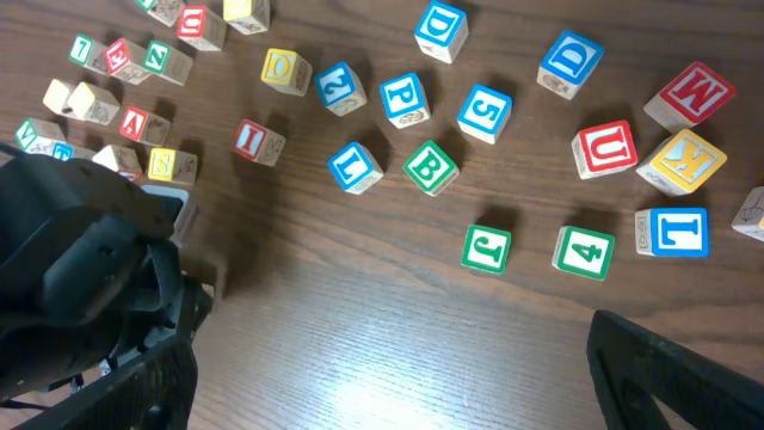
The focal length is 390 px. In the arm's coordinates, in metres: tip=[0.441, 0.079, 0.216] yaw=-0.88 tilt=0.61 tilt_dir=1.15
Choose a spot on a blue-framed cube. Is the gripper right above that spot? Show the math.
Blue-framed cube: at (671, 231)
Going straight down, the gripper lands at: (462, 287)
Error right in the image ~ 0.133 m
Error up in the image ~ 0.040 m
Image right, in the arm's axes = (cos(yaw), sin(yaw)) = (cos(-0.88), sin(-0.88)) = (0.637, -0.771)
Image up, in the arm's axes = (-sin(yaw), cos(yaw)) = (0.771, 0.637)
Move = error right * image right + error up * image up = 0.133 * (0.637, -0.771) + 0.040 * (0.771, 0.637) = (0.116, -0.077) m
Target = tip + move = (0.441, 0.079) + (0.116, -0.077) = (0.557, 0.002) m
Length of the move = sqrt(0.116**2 + (-0.077)**2) = 0.139 m
Lined up (within 0.02 m)? 0.139 >= 0.02, so no
